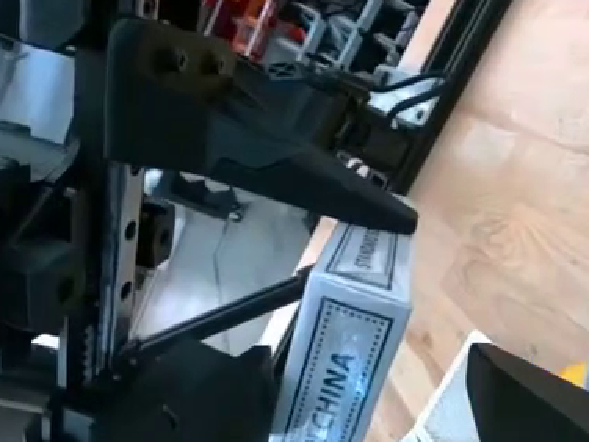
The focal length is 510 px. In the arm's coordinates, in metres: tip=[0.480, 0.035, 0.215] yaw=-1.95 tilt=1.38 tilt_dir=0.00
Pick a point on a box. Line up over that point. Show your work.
Box: at (334, 386)
Spot straight below the gripper: right of the picture
Offset right in the picture ≈ 0.003 m
Offset up in the picture ≈ -0.010 m
Picture right, in the arm's axes = (cos(yaw), sin(yaw)) = (cos(-1.95), sin(-1.95)) = (-0.370, -0.929)
Picture up, in the arm's axes = (-sin(yaw), cos(yaw)) = (0.929, -0.370)
Move = offset right × picture right + offset up × picture up = 0.003 × (-0.370, -0.929) + (-0.010) × (0.929, -0.370) = (-0.010, 0.001) m
Target = tip + move = (0.480, 0.035) + (-0.010, 0.001) = (0.470, 0.036) m
Distance to move = √((-0.010)² + 0.001²) = 0.010 m
Lined up to begin with (within 0.02 m)? 0.010 < 0.02, so yes
